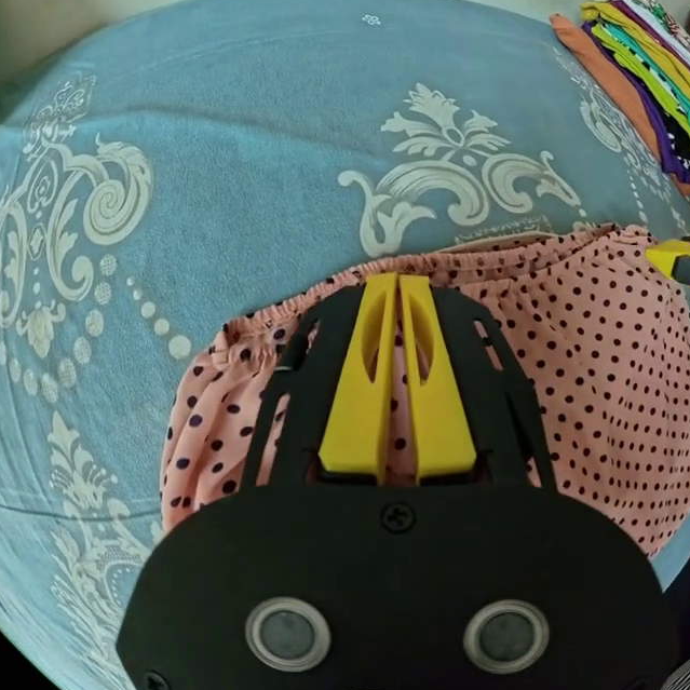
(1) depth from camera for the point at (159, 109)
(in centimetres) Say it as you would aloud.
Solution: Twenty-one centimetres.
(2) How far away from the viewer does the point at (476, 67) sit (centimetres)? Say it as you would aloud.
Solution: Twenty-six centimetres.
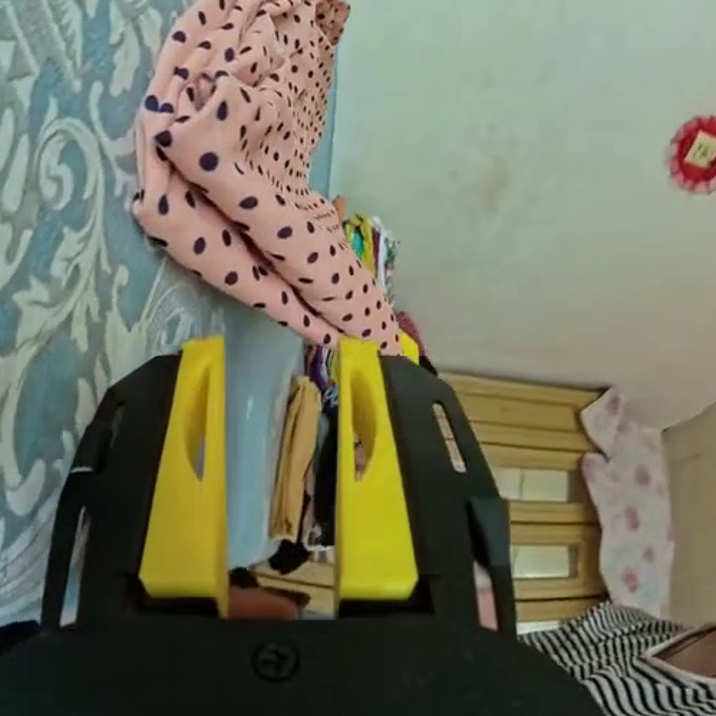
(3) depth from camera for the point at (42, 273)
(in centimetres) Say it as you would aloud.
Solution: Eight centimetres.
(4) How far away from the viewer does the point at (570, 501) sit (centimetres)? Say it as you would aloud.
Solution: Two hundred seven centimetres.
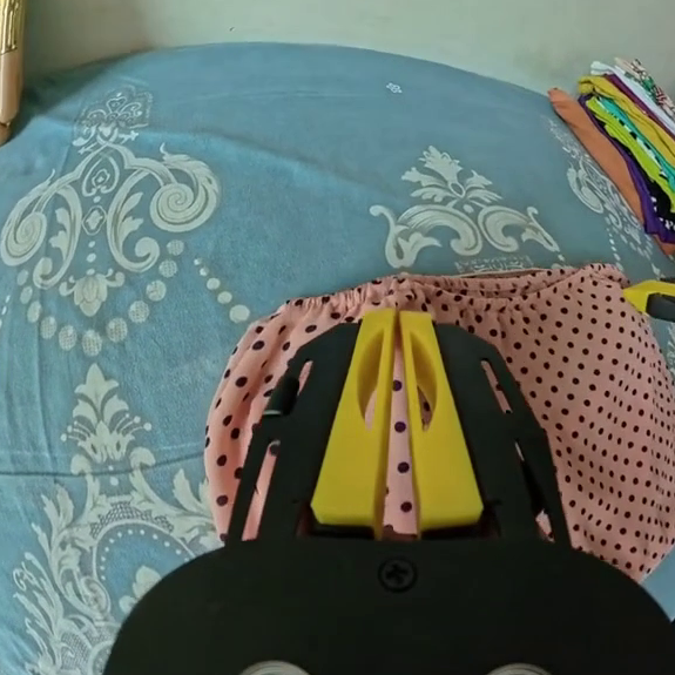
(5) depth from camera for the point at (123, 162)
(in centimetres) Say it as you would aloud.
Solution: Thirty centimetres.
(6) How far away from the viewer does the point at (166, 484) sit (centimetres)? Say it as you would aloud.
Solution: Twenty-two centimetres.
